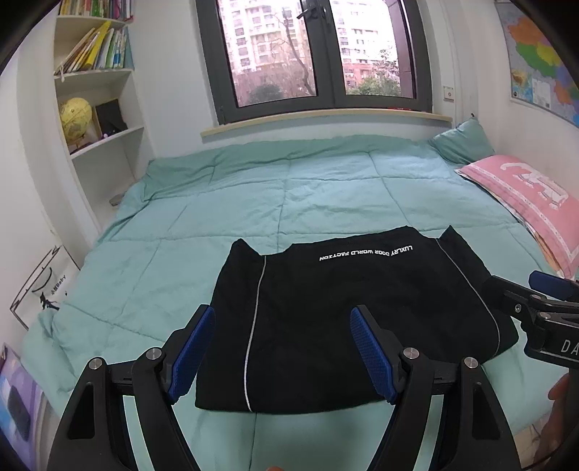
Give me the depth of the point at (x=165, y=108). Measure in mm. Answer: around 855 mm
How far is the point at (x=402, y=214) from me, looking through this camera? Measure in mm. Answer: around 546 mm
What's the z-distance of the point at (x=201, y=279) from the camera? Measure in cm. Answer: around 45.9 cm
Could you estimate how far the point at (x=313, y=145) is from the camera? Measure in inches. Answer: around 37.0 in
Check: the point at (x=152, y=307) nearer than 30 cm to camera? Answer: no
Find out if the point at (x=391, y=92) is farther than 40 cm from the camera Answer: yes
